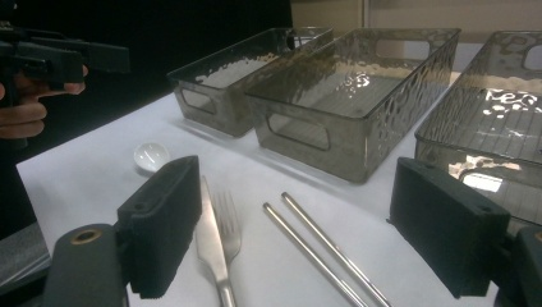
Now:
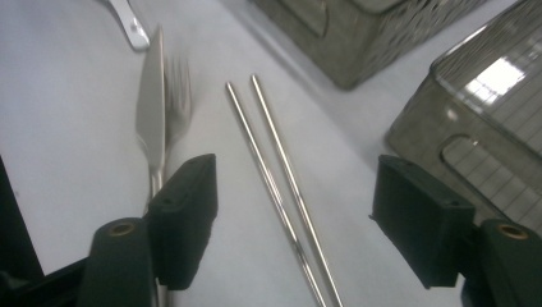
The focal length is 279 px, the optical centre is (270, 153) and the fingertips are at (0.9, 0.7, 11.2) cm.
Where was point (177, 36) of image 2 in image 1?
[215, 184]
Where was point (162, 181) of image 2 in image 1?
[230, 293]
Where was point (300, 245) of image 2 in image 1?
out of view
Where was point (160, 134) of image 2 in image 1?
[220, 253]
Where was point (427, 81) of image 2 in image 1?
[419, 147]
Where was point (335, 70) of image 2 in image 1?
[347, 172]
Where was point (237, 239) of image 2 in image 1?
out of view
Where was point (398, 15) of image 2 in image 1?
[376, 118]
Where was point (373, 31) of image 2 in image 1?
[365, 131]
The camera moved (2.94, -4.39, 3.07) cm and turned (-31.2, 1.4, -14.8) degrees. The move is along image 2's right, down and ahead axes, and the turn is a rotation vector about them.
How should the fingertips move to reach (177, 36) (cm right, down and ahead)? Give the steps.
In image 1: (215, 184)
Lens distortion: small
Corrected for the turn = (215, 184) rotated by (31.2, -1.4, 14.8) degrees = (216, 6)
Parallax in x = 216 − 177 = 39 px
Pixels from centre = 216 − 270 = -54 px
Depth = (focal length × move right − pixels from centre × move ahead) ÷ parallax = (279 × 2.94 − (-54) × 3.07) ÷ 39 = (820.26 − (-165.78)) ÷ 39 = 986.04 ÷ 39 = 25.3 cm
Right of the camera ≈ -8.6 cm
Down from the camera ≈ -10.7 cm
Offset = (right, down, depth) − fingertips = (-8.6, -10.7, 25.3) − (0.9, 0.7, 11.2) = (-9.5, -11.4, 14.1) cm
If I closed now, would that point be between the fingertips? no
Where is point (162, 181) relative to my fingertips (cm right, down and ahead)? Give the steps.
In image 1: (230, 293)
Lens distortion: small
Corrected for the turn = (230, 293) rotated by (31.2, -1.4, 14.8) degrees = (214, 119)
Parallax in y = 119 − 181 = -62 px
Pixels from centre = 119 − 153 = -34 px
Depth = (focal length × move down − pixels from centre × move ahead) ÷ parallax = (279 × (-4.39) − (-34) × 3.07) ÷ (-62) = (-1224.81 − (-104.38)) ÷ (-62) = -1120.43 ÷ (-62) = 18.1 cm
Right of the camera = (x − centre x) × depth ÷ focal length = (162 − 270) × 18.1 ÷ 279 = -7.0 cm
Down from the camera = (y − centre y) × depth ÷ focal length = (181 − 153) × 18.1 ÷ 279 = 1.8 cm
Offset = (right, down, depth) − fingertips = (-7.0, 1.8, 18.1) − (0.9, 0.7, 11.2) = (-7.9, 1.1, 6.9) cm
If I closed now, would that point be between the fingertips? no
